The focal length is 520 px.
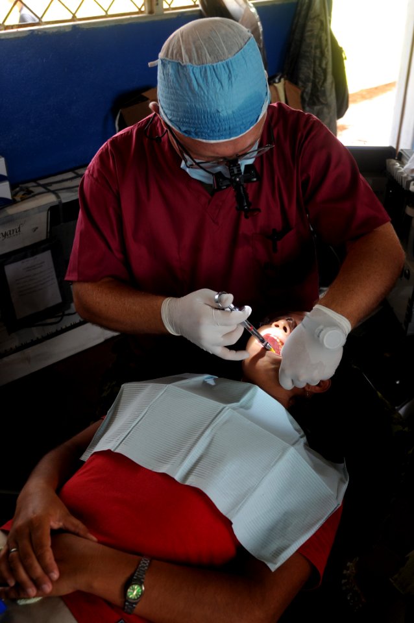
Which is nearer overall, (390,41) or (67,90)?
(67,90)

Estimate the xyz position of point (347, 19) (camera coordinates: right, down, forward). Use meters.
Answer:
(1.96, -4.08, 7.19)

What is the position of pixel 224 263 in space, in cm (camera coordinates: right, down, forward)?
(6, -15, 161)

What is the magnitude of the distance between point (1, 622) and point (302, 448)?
2.52 feet

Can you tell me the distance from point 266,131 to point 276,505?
1.01 meters

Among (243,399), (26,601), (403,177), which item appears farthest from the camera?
(403,177)

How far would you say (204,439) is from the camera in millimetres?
1276

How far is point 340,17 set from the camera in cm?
696

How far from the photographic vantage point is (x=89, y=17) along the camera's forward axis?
261 centimetres

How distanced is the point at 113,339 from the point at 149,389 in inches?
64.8

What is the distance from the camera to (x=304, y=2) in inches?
133

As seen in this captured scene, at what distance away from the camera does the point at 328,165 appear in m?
1.48

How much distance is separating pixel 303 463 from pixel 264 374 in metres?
0.30

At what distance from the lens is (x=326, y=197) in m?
1.51

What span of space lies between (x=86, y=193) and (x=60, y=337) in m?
1.42

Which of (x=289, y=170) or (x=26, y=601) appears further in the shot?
(x=289, y=170)

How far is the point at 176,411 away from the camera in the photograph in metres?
1.36

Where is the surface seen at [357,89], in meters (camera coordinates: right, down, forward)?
(1.94, -2.87, 6.68)

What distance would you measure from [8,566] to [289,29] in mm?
3544

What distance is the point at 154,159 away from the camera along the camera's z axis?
152 cm

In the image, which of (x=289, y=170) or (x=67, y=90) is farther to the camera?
(x=67, y=90)

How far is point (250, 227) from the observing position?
5.08 feet

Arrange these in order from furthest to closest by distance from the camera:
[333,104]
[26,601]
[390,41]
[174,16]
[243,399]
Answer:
1. [390,41]
2. [333,104]
3. [174,16]
4. [243,399]
5. [26,601]
